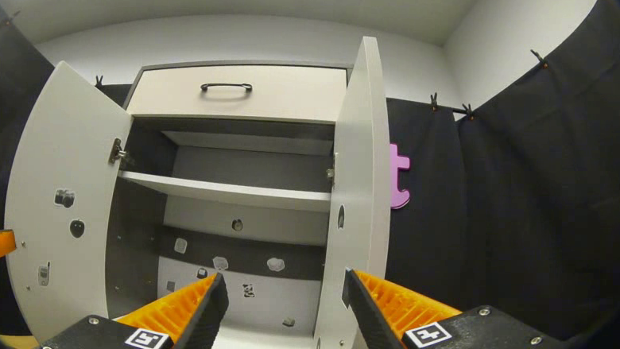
pixel (376, 18) compared to pixel (423, 203), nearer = Pixel (423, 203)
distance camera to pixel (385, 149) = 0.7 feet
closest between pixel (233, 6) and pixel (129, 219) = Pixel (129, 219)
measured depth of pixel (202, 4) = 5.9 feet
true distance pixel (129, 219) to pixel (233, 6) = 8.0 feet
pixel (203, 49) depth = 6.0 feet
est. distance pixel (385, 149) to pixel (376, 18) = 8.4 feet
